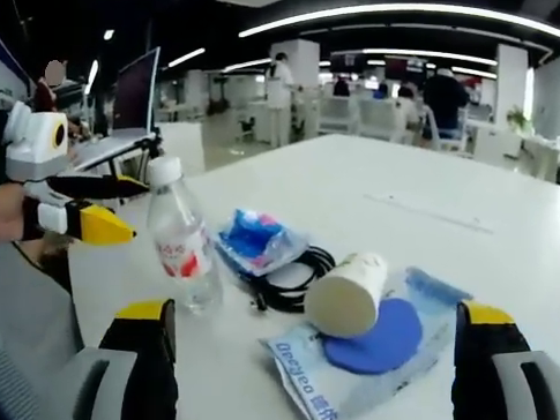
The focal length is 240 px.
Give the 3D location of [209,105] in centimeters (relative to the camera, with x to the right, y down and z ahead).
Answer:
(-176.9, -249.2, 540.1)

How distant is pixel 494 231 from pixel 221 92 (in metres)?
5.882

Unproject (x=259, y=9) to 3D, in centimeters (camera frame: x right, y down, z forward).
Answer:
(-55.8, -392.7, 364.1)

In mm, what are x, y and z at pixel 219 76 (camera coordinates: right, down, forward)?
(-1538, -3172, 5171)

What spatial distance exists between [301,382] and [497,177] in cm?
84.4

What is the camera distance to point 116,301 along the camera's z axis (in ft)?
0.883

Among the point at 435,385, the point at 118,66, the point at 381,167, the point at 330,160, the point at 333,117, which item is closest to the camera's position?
the point at 435,385

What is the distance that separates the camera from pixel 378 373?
6.69 inches

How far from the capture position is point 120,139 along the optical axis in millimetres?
600

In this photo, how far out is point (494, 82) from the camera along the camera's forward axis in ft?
10.311

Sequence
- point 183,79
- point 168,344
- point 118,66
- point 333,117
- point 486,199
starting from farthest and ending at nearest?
point 183,79
point 118,66
point 333,117
point 486,199
point 168,344

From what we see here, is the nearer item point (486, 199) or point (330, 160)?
point (486, 199)

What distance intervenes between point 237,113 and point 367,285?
5236mm

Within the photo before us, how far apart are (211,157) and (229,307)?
372.5 centimetres

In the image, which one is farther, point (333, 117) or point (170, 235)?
point (333, 117)

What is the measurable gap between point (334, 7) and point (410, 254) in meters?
4.674

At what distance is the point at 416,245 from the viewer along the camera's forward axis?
1.122 feet

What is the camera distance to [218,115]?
5.128m

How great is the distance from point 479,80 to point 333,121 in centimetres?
404.2

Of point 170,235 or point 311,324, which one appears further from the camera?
point 311,324

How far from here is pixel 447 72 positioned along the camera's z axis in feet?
5.815

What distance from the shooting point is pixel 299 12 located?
355.5cm

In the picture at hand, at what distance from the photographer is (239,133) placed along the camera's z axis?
16.007 ft
